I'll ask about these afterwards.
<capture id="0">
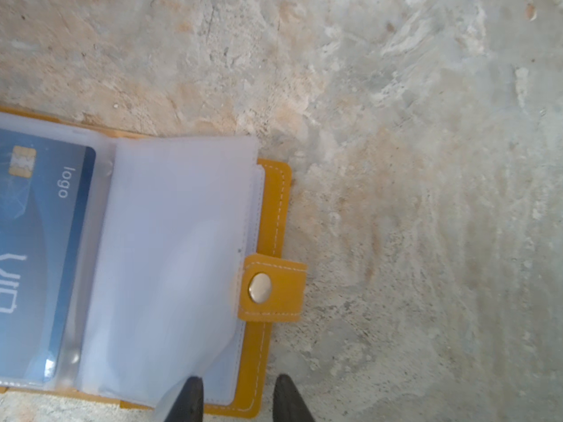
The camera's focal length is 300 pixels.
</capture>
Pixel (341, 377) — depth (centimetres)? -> Around 14.3 cm
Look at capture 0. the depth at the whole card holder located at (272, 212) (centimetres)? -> Around 13.4 cm
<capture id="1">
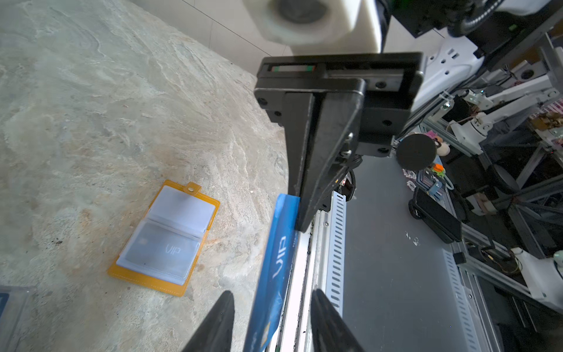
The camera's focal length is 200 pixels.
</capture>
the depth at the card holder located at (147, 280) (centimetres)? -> Around 28.0 cm
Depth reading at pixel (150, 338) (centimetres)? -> Around 25.8 cm
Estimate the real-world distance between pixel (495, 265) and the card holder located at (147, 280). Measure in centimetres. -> Around 100.0 cm
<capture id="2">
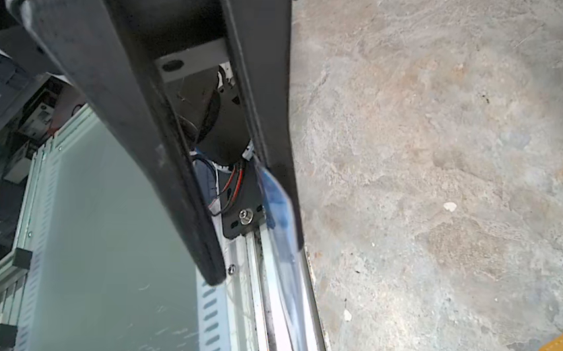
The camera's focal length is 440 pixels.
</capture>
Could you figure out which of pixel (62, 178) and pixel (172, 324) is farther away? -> Pixel (62, 178)
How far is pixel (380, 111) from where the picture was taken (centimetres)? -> Around 40.1 cm
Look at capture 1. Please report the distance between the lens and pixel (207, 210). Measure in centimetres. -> Around 36.1 cm
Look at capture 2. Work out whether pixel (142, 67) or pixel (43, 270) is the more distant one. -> Pixel (43, 270)
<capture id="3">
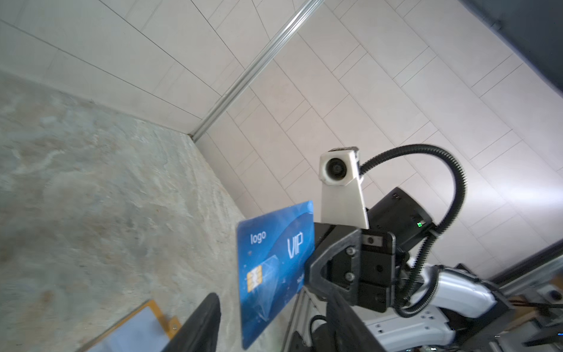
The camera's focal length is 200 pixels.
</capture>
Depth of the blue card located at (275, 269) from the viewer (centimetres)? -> Around 10.9 cm
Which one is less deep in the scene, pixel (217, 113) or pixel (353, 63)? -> Pixel (353, 63)
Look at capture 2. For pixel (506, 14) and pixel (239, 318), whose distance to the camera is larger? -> Pixel (239, 318)
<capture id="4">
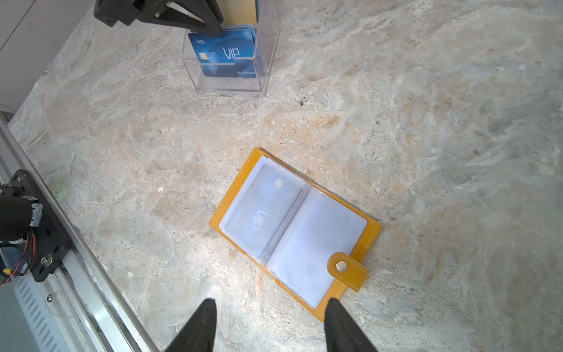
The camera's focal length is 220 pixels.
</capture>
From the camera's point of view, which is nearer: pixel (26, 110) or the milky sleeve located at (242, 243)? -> The milky sleeve located at (242, 243)
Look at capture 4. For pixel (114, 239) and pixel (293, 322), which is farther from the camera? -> Pixel (114, 239)
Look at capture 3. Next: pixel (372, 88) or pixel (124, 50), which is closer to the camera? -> Pixel (124, 50)
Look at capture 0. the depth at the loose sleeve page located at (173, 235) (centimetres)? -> Around 11.2 cm
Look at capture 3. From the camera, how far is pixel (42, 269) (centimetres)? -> Around 22.0 cm
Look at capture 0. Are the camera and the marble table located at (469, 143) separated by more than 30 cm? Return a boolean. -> False
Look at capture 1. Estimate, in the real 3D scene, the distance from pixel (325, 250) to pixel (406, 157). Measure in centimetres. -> Around 52.2 cm
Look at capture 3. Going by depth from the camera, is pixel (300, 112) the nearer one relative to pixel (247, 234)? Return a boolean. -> False
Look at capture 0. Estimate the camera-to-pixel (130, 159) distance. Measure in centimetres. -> Around 11.6 cm
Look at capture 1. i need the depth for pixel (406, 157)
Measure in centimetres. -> Around 70.6 cm
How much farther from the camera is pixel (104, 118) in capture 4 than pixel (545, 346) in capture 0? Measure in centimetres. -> 17.8 cm
